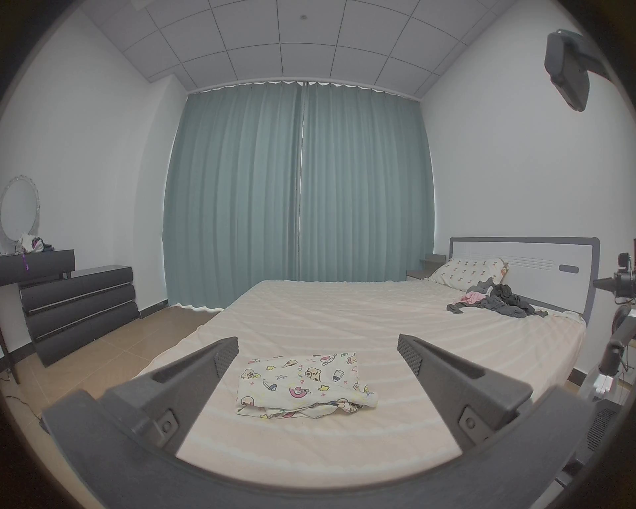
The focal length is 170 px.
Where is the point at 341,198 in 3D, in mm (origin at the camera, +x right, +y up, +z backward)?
(261, 600, -1789)

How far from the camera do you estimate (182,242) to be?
1673 millimetres

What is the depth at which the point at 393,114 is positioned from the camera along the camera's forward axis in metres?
1.753

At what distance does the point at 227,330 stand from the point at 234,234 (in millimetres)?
1323

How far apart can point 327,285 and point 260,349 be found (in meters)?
0.980

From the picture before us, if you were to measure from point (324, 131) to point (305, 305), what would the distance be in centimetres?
186.4

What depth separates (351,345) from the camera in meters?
0.567

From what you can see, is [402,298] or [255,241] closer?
[402,298]

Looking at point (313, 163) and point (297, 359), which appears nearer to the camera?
point (297, 359)

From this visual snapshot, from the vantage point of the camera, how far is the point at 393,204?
1836 mm

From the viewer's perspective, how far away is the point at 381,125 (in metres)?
1.753

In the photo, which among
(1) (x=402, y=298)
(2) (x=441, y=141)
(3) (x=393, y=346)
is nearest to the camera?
(3) (x=393, y=346)

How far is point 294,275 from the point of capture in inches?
70.80

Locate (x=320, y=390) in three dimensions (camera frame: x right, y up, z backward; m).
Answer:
(0.007, -0.291, -0.308)

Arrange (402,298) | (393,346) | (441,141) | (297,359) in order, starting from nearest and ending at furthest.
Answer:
(297,359)
(393,346)
(402,298)
(441,141)

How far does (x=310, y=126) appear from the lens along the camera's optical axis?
1694mm

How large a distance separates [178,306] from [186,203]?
1285 millimetres

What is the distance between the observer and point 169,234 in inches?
64.87

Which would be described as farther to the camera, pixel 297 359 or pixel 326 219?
pixel 326 219

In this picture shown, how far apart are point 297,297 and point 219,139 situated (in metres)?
1.996

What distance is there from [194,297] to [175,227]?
84.4 cm

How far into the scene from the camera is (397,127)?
1769mm

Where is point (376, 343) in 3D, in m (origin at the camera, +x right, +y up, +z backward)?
(0.217, -0.324, -0.568)
